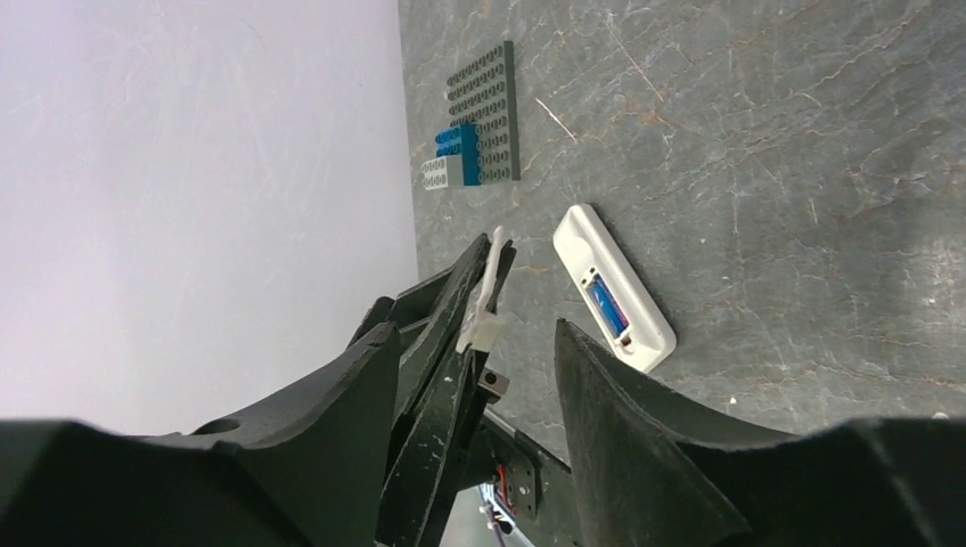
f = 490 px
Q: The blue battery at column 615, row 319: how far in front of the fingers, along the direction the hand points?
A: 0.113 m
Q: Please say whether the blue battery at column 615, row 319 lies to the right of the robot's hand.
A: yes
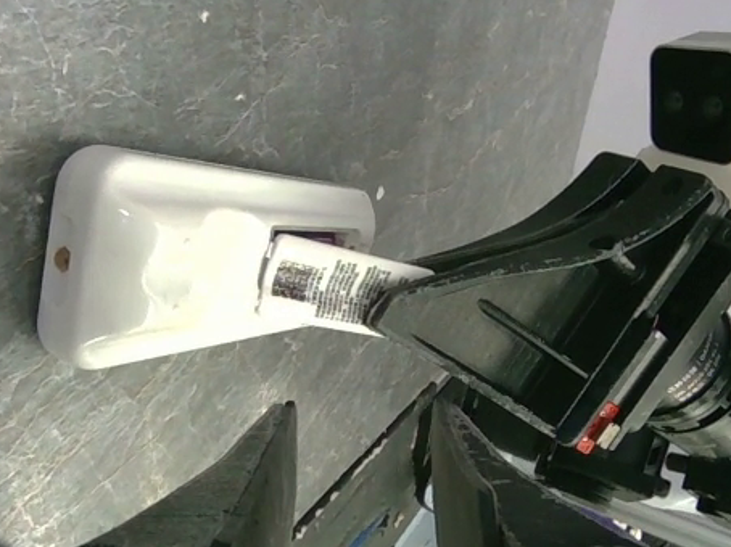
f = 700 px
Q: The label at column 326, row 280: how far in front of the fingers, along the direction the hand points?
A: 0.057 m
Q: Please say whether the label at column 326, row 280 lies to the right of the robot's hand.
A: no
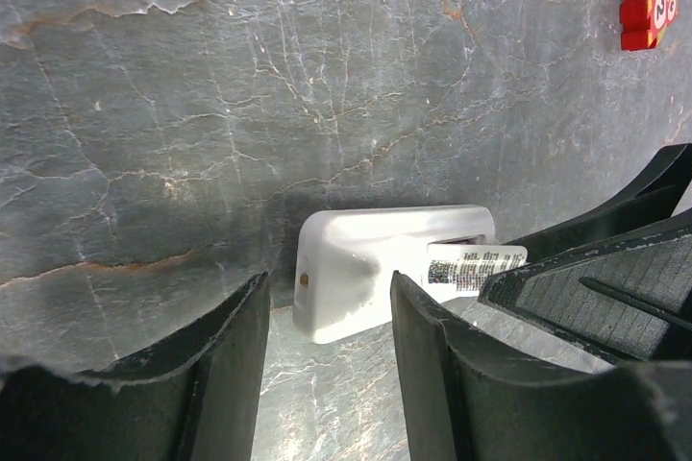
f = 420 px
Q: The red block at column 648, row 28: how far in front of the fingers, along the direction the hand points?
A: 0.238 m
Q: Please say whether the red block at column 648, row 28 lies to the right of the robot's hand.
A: yes
